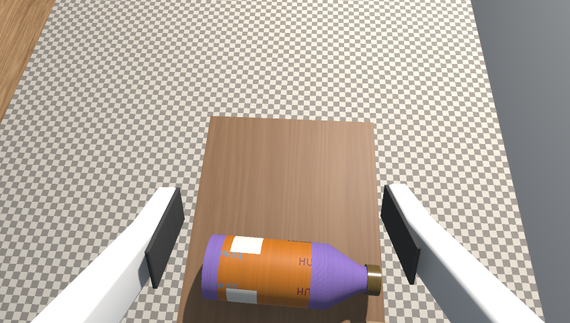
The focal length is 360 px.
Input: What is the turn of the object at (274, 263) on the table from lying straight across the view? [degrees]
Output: 5 degrees
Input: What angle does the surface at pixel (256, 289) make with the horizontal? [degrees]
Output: 42 degrees
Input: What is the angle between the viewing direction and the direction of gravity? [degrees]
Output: 25 degrees
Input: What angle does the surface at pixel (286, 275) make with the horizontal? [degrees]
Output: 13 degrees
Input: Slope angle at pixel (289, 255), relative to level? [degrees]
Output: 22 degrees
